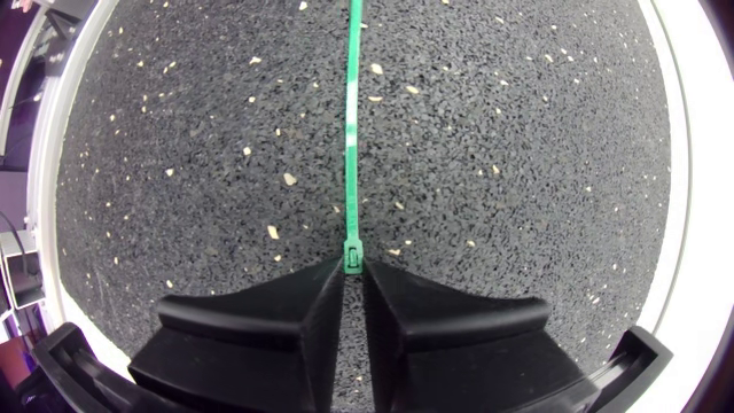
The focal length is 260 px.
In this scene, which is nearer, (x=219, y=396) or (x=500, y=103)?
(x=219, y=396)

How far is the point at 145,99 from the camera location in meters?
0.119

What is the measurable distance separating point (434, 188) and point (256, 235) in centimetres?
8.6

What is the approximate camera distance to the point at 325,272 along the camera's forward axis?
0.251ft

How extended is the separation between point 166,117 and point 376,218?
0.435 ft

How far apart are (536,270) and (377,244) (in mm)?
91

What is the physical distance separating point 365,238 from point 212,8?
16.9 centimetres

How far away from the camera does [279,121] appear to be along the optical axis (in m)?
0.117

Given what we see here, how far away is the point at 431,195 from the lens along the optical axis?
0.115 meters

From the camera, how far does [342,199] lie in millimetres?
116

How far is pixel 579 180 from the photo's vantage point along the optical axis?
112 mm

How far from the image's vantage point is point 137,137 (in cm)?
12.0

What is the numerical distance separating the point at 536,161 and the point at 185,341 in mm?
154

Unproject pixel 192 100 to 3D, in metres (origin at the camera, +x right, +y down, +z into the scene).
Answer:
(-0.092, -0.052, 0.118)

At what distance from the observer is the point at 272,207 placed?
0.385 ft

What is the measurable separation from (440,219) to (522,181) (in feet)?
0.160

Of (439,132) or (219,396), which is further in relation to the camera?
(439,132)

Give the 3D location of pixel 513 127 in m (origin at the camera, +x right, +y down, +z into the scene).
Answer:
(0.080, -0.033, 0.113)

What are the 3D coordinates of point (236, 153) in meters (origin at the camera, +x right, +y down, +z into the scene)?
(-0.058, -0.020, 0.118)

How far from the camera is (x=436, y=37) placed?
11.3cm

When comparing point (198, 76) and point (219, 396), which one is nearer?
point (219, 396)
